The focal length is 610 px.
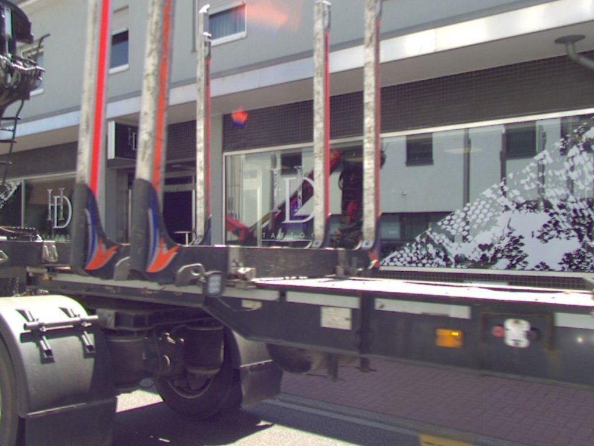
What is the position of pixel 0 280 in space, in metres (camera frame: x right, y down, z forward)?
(-2.96, 0.56, 5.73)

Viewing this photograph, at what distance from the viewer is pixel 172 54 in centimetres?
254

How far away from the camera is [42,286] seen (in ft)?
21.3

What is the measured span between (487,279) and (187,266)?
2.05 meters

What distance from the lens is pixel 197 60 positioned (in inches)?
101

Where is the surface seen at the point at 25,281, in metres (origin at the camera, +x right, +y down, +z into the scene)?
(-2.95, 0.62, 6.28)

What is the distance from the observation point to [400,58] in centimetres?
453

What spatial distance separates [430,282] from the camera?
2994 mm

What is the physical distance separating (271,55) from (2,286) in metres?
4.49

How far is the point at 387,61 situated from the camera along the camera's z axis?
453 centimetres

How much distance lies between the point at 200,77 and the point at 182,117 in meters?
0.18

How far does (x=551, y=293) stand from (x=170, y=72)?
6.15 ft

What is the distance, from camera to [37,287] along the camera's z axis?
21.1ft

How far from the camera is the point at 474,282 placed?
10.0ft

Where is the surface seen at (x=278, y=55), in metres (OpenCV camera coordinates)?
(-0.08, -0.63, 2.34)

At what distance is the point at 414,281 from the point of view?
3.03 metres
